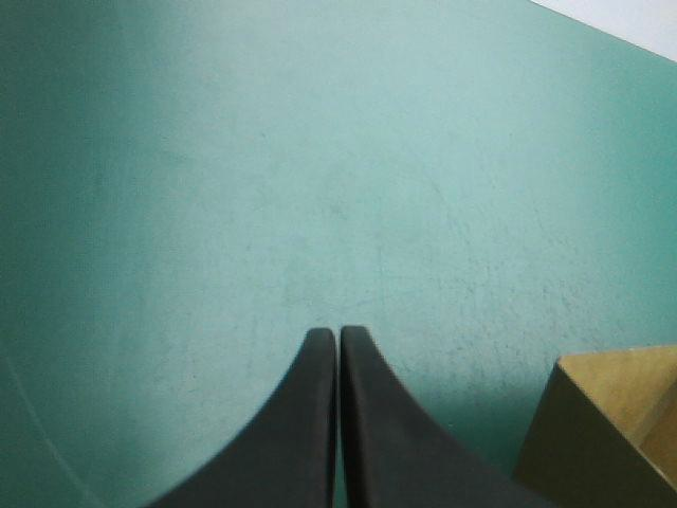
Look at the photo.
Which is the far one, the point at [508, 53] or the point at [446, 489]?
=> point at [508, 53]
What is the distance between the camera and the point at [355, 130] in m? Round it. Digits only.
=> 0.39
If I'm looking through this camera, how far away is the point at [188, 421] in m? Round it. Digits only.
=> 0.27
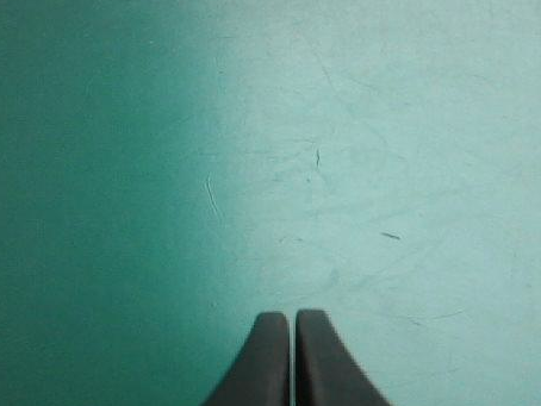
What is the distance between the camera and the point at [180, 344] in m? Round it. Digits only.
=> 0.25
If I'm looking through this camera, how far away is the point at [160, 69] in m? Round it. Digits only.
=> 0.29
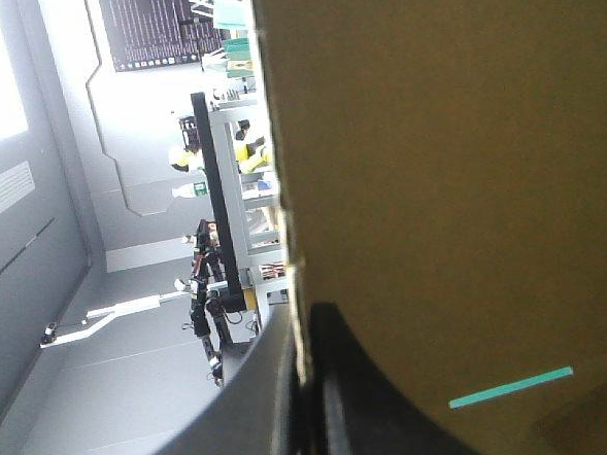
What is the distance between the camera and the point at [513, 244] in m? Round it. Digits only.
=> 0.18
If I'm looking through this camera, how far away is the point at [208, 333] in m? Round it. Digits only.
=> 2.12
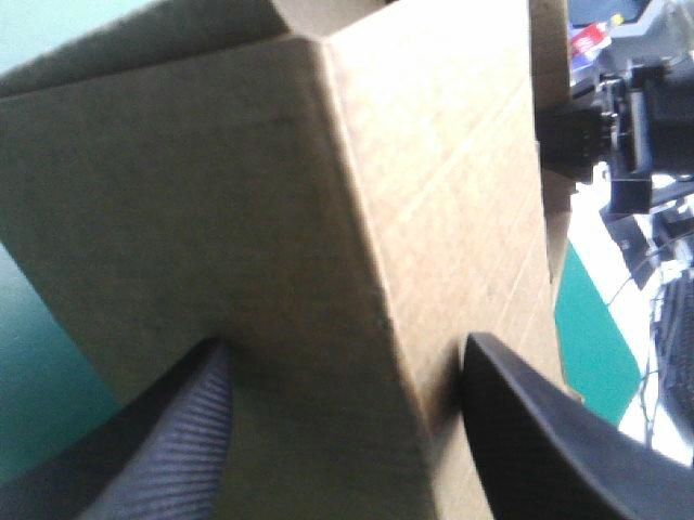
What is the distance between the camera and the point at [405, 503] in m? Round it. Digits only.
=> 0.12
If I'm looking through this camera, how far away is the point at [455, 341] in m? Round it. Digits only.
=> 0.12
